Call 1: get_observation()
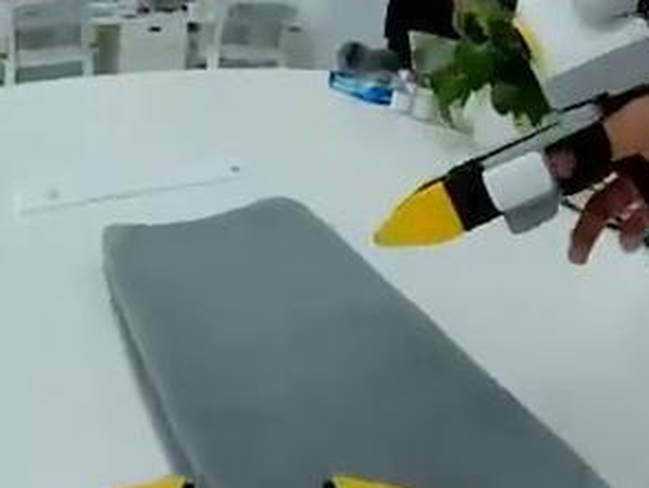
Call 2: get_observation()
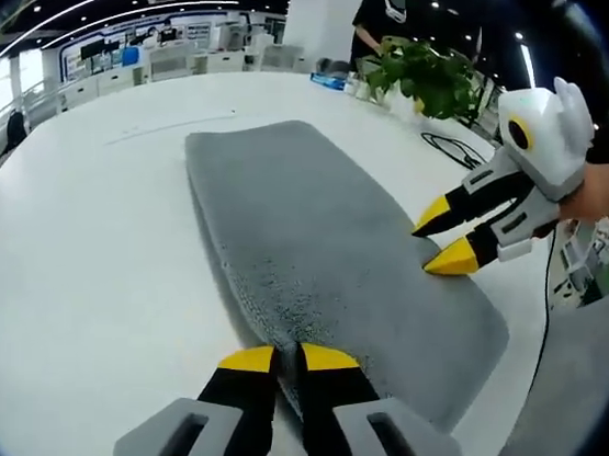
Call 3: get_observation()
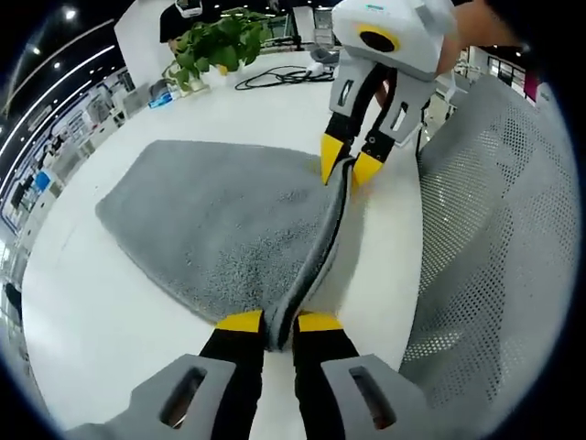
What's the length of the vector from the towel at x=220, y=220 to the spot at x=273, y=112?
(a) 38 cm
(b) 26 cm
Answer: (b)
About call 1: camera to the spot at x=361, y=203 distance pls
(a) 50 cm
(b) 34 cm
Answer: (a)
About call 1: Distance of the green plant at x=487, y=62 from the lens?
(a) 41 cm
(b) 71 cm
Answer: (b)
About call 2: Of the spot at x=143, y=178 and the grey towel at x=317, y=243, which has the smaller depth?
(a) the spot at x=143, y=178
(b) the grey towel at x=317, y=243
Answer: (b)
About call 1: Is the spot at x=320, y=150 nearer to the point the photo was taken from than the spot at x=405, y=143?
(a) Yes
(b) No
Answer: (a)
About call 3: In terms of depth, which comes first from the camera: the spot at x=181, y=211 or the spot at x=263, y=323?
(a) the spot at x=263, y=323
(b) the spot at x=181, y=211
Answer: (a)
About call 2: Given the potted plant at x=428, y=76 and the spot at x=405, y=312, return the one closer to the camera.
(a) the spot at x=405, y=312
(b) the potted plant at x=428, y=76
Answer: (a)
